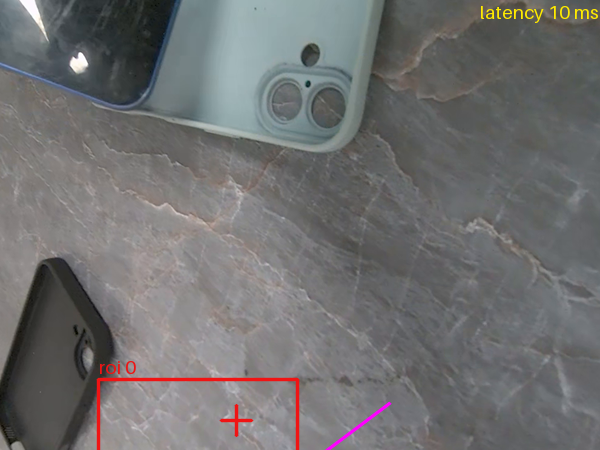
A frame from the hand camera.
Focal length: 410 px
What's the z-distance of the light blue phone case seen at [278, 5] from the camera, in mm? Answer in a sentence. As far as I can tell, the light blue phone case seen at [278, 5] is 149mm from the camera.
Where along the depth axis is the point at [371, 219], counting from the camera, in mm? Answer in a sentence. The point at [371, 219] has a depth from the camera of 147mm.
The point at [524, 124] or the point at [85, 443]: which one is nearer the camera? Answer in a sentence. Comparing the point at [524, 124] with the point at [85, 443], the nearer to the camera is the point at [524, 124].
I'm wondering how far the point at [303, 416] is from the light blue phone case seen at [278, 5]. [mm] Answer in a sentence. Going straight from the light blue phone case seen at [278, 5] to the point at [303, 416] covers 153mm.
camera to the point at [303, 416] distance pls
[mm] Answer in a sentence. The camera is separated from the point at [303, 416] by 173mm.
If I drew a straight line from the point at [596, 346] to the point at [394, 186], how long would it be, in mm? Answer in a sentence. The distance from the point at [596, 346] to the point at [394, 186] is 68mm.
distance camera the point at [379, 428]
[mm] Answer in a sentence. The estimated depth of the point at [379, 428] from the camera is 158mm.
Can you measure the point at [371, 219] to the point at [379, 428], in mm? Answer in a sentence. The point at [371, 219] and the point at [379, 428] are 71mm apart.
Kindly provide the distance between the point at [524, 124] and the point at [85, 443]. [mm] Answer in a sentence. The segment joining the point at [524, 124] and the point at [85, 443] has a length of 283mm.
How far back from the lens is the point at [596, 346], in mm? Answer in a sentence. The photo places the point at [596, 346] at a depth of 123mm.
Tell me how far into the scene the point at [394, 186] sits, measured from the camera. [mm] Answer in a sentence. The camera sees the point at [394, 186] at a depth of 141mm.
